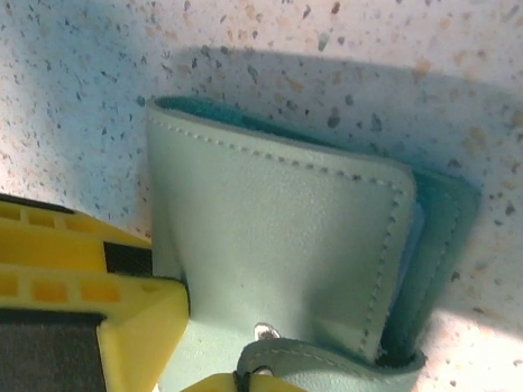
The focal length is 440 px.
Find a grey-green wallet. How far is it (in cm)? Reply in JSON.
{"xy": [312, 252], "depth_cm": 9.5}
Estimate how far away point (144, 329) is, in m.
0.10
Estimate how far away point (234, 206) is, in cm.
10.2
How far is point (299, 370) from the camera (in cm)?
10.2
